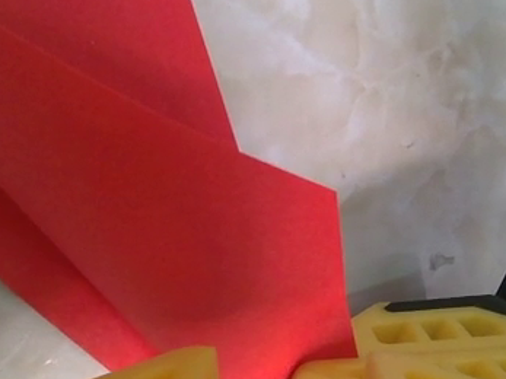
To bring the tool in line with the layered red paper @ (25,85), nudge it left.
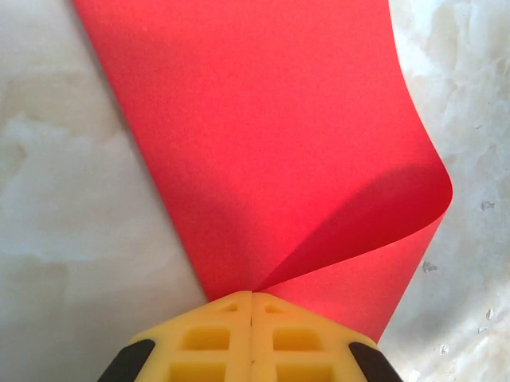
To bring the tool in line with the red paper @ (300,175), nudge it right.
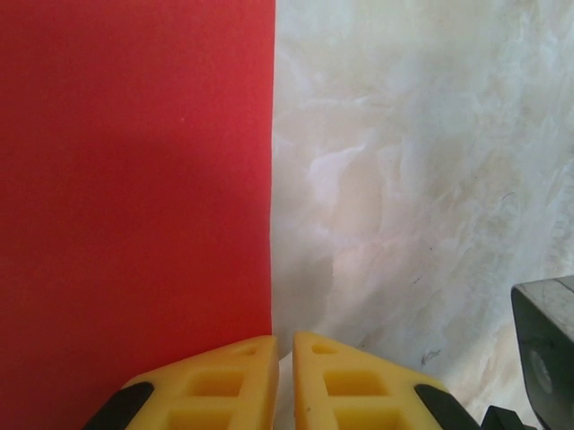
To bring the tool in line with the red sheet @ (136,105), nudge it left.
